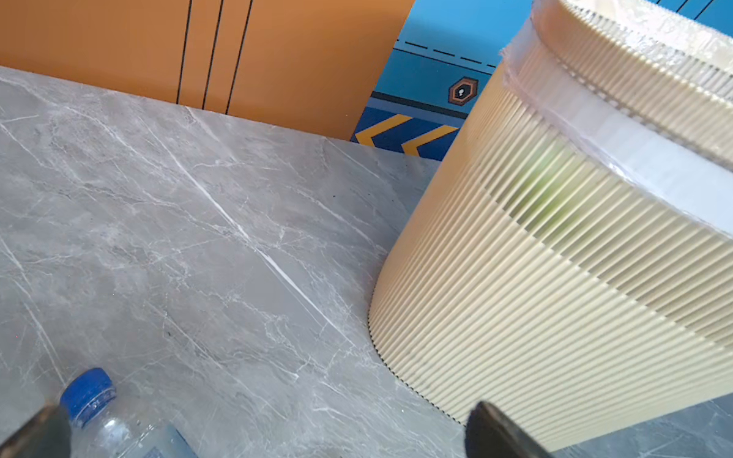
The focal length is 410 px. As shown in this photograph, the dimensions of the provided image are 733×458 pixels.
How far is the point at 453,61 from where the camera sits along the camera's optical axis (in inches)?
24.21

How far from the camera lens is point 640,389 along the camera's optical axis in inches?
12.73

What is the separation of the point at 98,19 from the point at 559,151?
0.507 m

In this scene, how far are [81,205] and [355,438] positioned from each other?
1.076 ft

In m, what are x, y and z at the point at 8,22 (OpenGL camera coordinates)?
(-0.436, 0.236, -0.402)

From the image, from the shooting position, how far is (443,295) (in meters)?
0.346

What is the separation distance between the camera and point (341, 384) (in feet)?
1.258

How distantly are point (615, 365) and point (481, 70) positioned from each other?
0.440 m

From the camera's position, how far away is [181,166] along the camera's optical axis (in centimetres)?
45.6

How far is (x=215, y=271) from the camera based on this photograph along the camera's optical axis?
0.392 meters

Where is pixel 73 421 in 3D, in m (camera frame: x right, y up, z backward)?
(-0.187, -0.117, -0.237)

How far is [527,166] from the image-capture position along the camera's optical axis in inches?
10.75

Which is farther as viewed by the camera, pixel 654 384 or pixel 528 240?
pixel 654 384

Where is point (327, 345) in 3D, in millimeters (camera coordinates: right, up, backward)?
(-41, -103, -402)

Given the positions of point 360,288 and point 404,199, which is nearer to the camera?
point 360,288

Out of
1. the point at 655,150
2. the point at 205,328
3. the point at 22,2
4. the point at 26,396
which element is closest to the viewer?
the point at 655,150

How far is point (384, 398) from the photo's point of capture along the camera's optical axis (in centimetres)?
39.6

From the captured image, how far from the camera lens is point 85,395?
0.792ft

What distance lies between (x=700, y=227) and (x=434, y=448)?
25.2 cm

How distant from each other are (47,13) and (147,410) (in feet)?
1.476

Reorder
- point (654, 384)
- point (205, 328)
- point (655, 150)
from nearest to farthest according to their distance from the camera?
point (655, 150) < point (654, 384) < point (205, 328)

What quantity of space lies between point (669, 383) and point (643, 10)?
278 millimetres

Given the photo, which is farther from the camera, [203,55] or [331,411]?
[203,55]
